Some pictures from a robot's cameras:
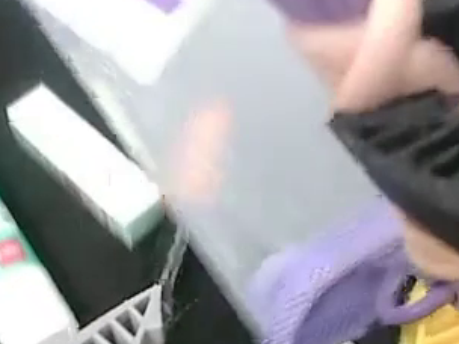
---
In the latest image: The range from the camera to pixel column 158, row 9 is 0.081 m.
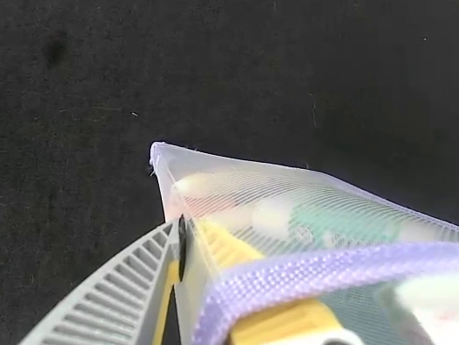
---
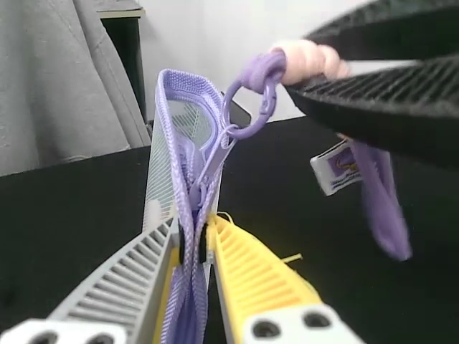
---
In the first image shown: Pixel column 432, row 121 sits 0.086 m from the camera.
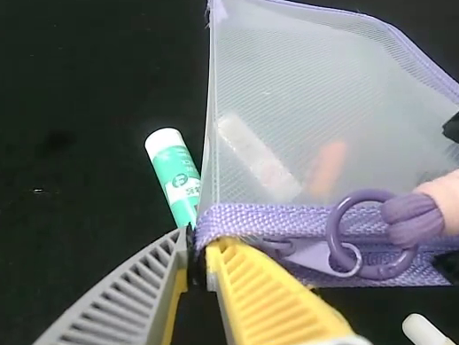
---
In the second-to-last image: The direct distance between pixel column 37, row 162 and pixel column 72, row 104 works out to 0.103 m.
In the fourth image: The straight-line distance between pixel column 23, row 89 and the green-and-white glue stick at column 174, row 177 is 0.126 m.
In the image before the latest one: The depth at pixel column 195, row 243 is 0.128 m.
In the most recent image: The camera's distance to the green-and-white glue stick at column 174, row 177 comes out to 0.192 m.
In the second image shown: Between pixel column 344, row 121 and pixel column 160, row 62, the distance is 0.144 m.
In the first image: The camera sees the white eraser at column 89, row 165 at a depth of 0.220 m.
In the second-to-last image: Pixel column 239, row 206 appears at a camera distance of 0.415 m.
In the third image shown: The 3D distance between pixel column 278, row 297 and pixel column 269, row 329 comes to 0.013 m.
